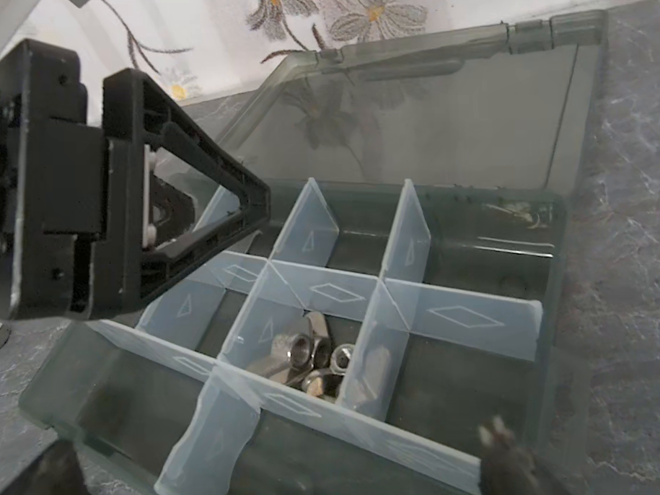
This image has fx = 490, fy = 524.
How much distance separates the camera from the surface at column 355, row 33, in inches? Looks like 20.0 in.
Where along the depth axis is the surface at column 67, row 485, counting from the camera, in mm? The surface at column 67, row 485 sits about 87 mm away.
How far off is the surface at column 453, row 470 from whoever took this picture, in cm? Around 22.0 cm.
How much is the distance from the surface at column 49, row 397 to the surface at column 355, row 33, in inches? My estimate is 16.5 in.
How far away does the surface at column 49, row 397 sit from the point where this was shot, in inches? Looks like 13.0 in.
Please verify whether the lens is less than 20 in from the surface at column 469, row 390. yes
